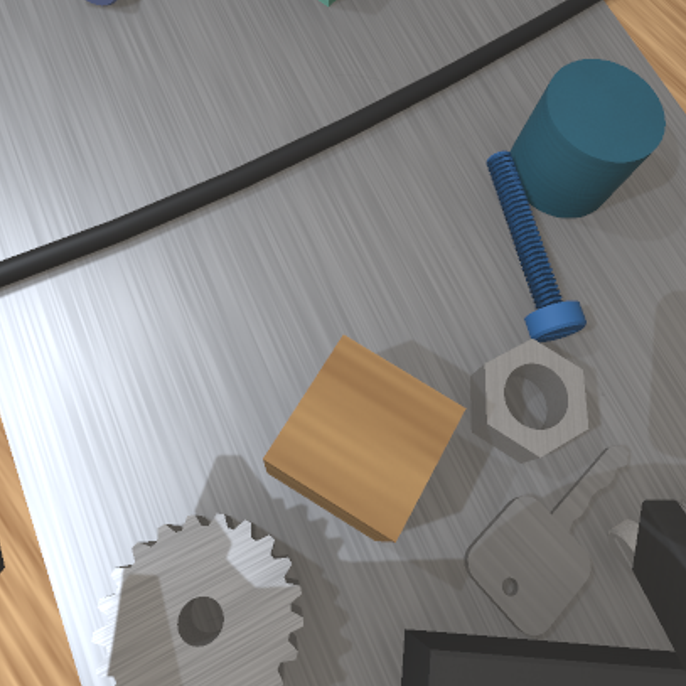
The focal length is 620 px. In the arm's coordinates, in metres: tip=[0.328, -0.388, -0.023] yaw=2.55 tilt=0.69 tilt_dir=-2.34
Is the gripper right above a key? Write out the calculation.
Key: pixel (538, 550)
Where the gripper would land if lowered vertically: (305, 534)
Gap right in the picture ≈ 0.056 m
Gap up in the picture ≈ -0.003 m
Picture right, in the arm's axes = (cos(yaw), sin(yaw)) = (cos(2.55), sin(2.55)) = (-0.830, 0.558)
Picture up, in the arm's axes = (-sin(yaw), cos(yaw)) = (-0.558, -0.830)
Move = gap right * picture right + gap up * picture up = 0.056 * (-0.830, 0.558) + (-0.003) * (-0.558, -0.830) = (-0.045, 0.034) m
Target = tip + move = (0.328, -0.388) + (-0.045, 0.034) = (0.283, -0.354) m
Distance to move = sqrt((-0.045)^2 + 0.034^2) = 0.056 m
Lined up (within 0.02 m)? 0.056 >= 0.02, so no
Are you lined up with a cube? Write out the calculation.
Cube: pixel (364, 440)
Where the gripper would land if lowered vertically: (305, 534)
Gap right in the picture ≈ 0.011 m
Gap up in the picture ≈ 0.018 m
Picture right, in the arm's axes = (cos(yaw), sin(yaw)) = (cos(2.55), sin(2.55)) = (-0.830, 0.558)
Picture up, in the arm's axes = (-sin(yaw), cos(yaw)) = (-0.558, -0.830)
Move = gap right * picture right + gap up * picture up = 0.011 * (-0.830, 0.558) + 0.018 * (-0.558, -0.830) = (-0.019, -0.009) m
Target = tip + move = (0.328, -0.388) + (-0.019, -0.009) = (0.309, -0.397) m
Distance to move = sqrt((-0.019)^2 + (-0.009)^2) = 0.021 m
Lined up (within 0.02 m)? 0.021 >= 0.02, so no
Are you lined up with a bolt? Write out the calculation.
Bolt: pixel (533, 258)
Where the gripper would land if lowered vertically: (305, 534)
Gap right in the picture ≈ 0.059 m
Gap up in the picture ≈ 0.071 m
Picture right, in the arm's axes = (cos(yaw), sin(yaw)) = (cos(2.55), sin(2.55)) = (-0.830, 0.558)
Picture up, in the arm's axes = (-sin(yaw), cos(yaw)) = (-0.558, -0.830)
Move = gap right * picture right + gap up * picture up = 0.059 * (-0.830, 0.558) + 0.071 * (-0.558, -0.830) = (-0.089, -0.026) m
Target = tip + move = (0.328, -0.388) + (-0.089, -0.026) = (0.239, -0.414) m
Distance to move = sqrt((-0.089)^2 + (-0.026)^2) = 0.093 m
Lined up (within 0.02 m)? 0.093 >= 0.02, so no
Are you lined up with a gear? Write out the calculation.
Gear: pixel (176, 648)
Where the gripper would land if lowered vertically: (305, 534)
Gap right in the picture ≈ -0.024 m
Gap up in the picture ≈ -0.021 m
Picture right, in the arm's axes = (cos(yaw), sin(yaw)) = (cos(2.55), sin(2.55)) = (-0.830, 0.558)
Picture up, in the arm's axes = (-sin(yaw), cos(yaw)) = (-0.558, -0.830)
Move = gap right * picture right + gap up * picture up = -0.024 * (-0.830, 0.558) + (-0.021) * (-0.558, -0.830) = (0.032, 0.004) m
Target = tip + move = (0.328, -0.388) + (0.032, 0.004) = (0.360, -0.384) m
Distance to move = sqrt(0.032^2 + 0.004^2) = 0.032 m
Lined up (within 0.02 m)? 0.032 >= 0.02, so no
